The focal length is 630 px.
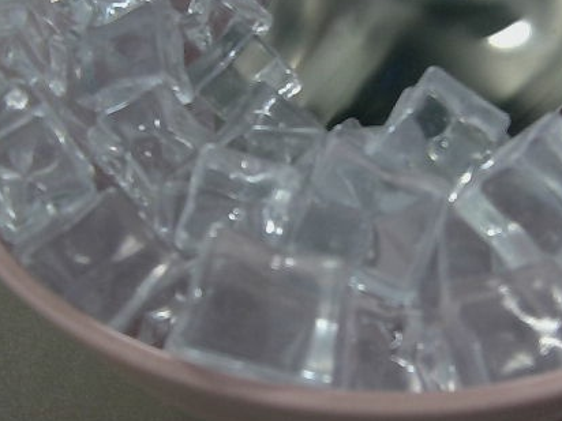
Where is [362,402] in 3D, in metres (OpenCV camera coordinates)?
(0.014, 0.032, 0.108)

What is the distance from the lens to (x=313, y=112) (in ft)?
0.63

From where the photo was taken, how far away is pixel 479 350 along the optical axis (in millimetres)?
121

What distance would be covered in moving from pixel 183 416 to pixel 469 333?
10.6 centimetres

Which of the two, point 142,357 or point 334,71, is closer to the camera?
point 142,357

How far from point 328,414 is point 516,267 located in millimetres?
51

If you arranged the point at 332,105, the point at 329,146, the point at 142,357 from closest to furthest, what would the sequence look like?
1. the point at 142,357
2. the point at 329,146
3. the point at 332,105

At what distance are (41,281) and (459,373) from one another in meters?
0.08

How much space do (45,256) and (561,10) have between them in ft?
0.50

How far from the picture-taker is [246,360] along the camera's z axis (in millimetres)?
117

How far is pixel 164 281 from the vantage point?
0.13m

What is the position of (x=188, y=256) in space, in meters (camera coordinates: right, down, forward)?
(-0.020, 0.010, 0.139)

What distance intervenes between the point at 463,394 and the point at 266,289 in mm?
41

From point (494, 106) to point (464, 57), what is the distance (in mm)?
18

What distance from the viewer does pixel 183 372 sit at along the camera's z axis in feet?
0.35

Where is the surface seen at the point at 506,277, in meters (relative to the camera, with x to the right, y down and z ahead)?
(0.047, 0.014, 0.130)

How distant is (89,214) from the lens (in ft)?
0.45

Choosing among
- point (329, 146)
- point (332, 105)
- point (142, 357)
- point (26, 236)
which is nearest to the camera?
point (142, 357)

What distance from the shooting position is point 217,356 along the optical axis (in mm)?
108

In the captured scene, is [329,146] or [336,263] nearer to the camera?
[336,263]

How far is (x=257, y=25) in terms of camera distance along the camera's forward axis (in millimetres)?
200

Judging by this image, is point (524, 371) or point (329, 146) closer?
point (524, 371)

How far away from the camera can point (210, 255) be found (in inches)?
4.96
